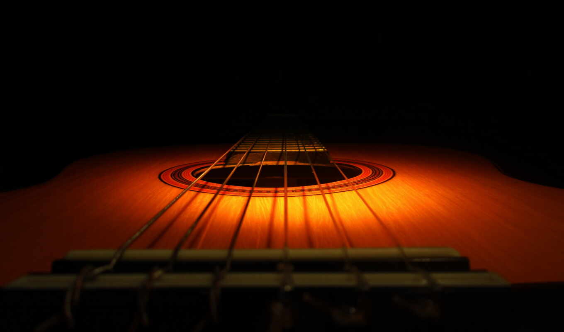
- Which has the lower depth value, the sound hole at (x=277, y=175) or the surface at (x=193, y=1)?
- The sound hole at (x=277, y=175)
- does the surface at (x=71, y=92) exceed 0.46 metres in distance from the camera
(yes/no)
- No
- depth from camera for the surface at (x=411, y=28)
[m]
- 0.343 metres
- How far is the sound hole at (x=277, y=175) to the surface at (x=71, y=92)? [m]
- 0.167 metres
- Please report the distance between the lens and the surface at (x=556, y=62). [m]
- 0.306 metres
